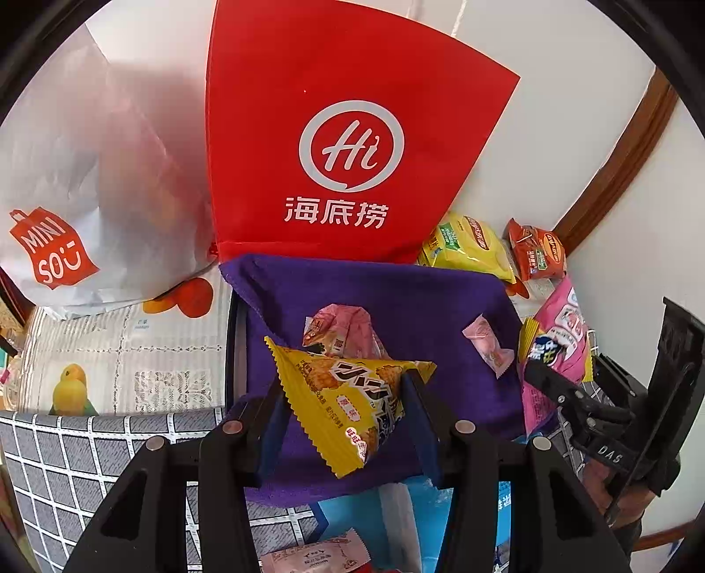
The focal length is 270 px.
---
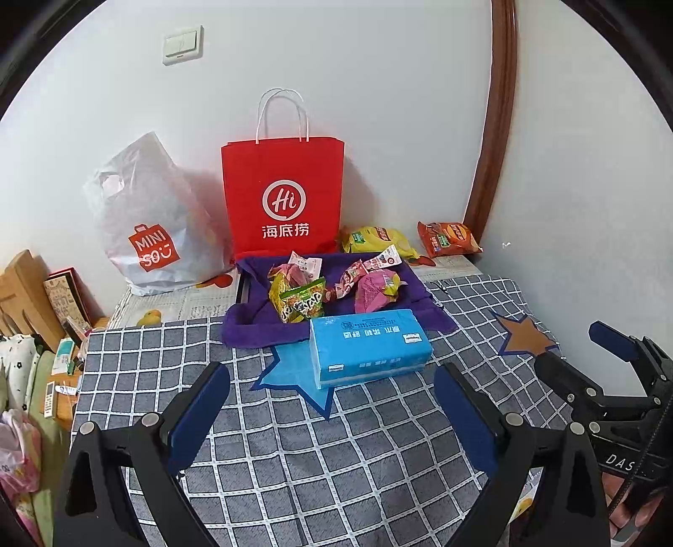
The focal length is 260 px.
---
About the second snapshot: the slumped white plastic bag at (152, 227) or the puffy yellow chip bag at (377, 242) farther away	The puffy yellow chip bag
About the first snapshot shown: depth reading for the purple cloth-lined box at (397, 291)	0.306 m
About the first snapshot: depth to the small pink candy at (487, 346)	0.280 m
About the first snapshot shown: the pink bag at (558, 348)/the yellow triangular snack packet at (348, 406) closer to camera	The yellow triangular snack packet
